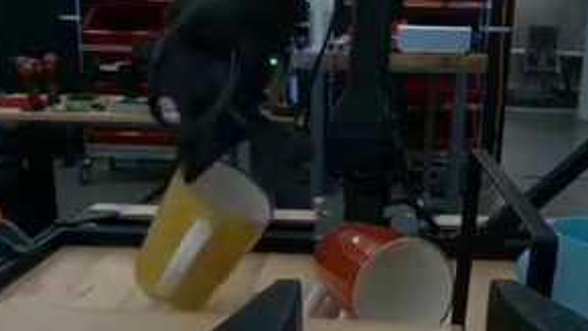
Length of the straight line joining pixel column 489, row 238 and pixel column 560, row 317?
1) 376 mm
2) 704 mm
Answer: 2) 704 mm
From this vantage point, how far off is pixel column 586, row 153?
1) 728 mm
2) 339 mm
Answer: 1) 728 mm
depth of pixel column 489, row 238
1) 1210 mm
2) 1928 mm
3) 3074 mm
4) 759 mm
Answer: 4) 759 mm
